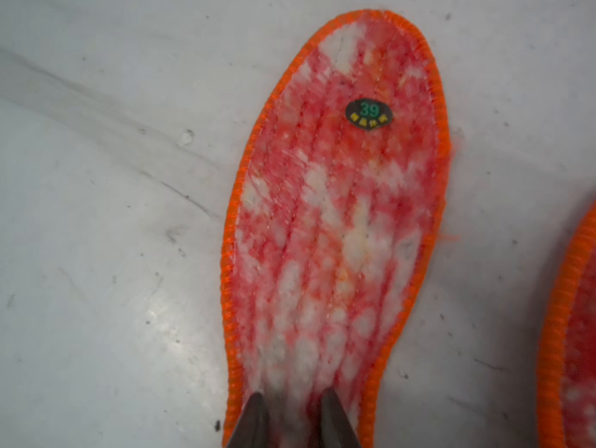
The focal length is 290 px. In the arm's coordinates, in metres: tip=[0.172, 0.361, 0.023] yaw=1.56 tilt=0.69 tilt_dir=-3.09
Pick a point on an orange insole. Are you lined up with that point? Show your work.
Orange insole: at (337, 230)
Going straight down, the gripper lands at: (295, 408)
Error right in the picture ≈ 0.014 m
Error up in the picture ≈ 0.054 m
Picture right, in the arm's axes = (cos(yaw), sin(yaw)) = (cos(1.56), sin(1.56)) = (0.011, 1.000)
Picture up, in the arm's axes = (-sin(yaw), cos(yaw)) = (-1.000, 0.011)
Move = error right × picture right + error up × picture up = 0.014 × (0.011, 1.000) + 0.054 × (-1.000, 0.011) = (-0.054, 0.015) m
Goal = tip + move = (0.172, 0.361) + (-0.054, 0.015) = (0.118, 0.376) m
Distance to move = √((-0.054)² + 0.015²) = 0.056 m
Lined up (within 0.02 m)? 0.056 ≥ 0.02, so no
